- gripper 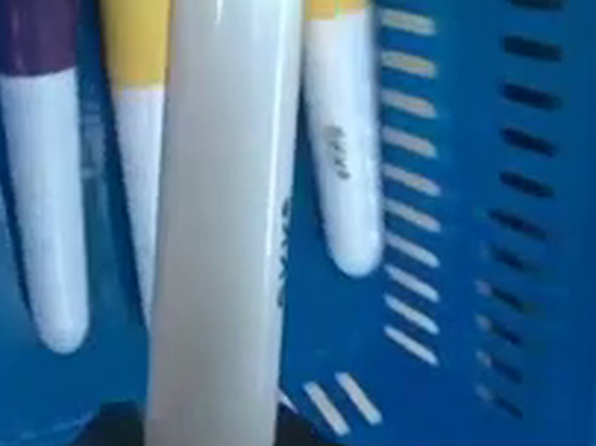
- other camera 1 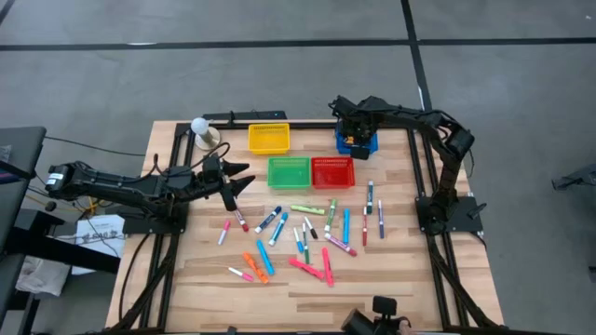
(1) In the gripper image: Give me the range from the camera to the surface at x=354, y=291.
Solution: Approximately 19.0 centimetres
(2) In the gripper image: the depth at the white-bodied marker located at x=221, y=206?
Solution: Approximately 7.9 centimetres
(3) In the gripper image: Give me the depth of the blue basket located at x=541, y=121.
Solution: Approximately 14.3 centimetres
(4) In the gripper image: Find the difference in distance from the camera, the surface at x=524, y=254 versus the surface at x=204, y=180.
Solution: Approximately 7.6 centimetres
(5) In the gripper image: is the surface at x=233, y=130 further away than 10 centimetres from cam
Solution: No
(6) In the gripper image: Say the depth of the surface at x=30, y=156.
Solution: Approximately 14.5 centimetres
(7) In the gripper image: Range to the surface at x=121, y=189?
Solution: Approximately 16.4 centimetres
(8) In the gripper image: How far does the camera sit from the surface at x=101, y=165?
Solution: Approximately 16.1 centimetres
